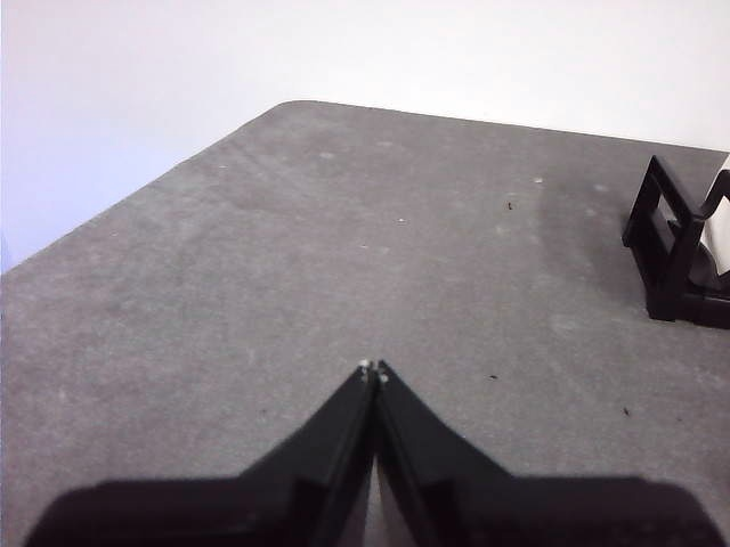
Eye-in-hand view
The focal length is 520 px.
What's the range from the camera to the plate rack at pixel (673, 256)?
=> 35.0 centimeters or so.
Checking: how far is point (390, 276) from my camera right now?
=> 39.6 centimeters from the camera.
Along the camera's depth axis, how much farther is point (343, 81) than point (96, 365)?
=> About 44.4 centimeters further away.
In this picture, how far from the camera is point (323, 282)?
=> That's 38.6 centimeters.
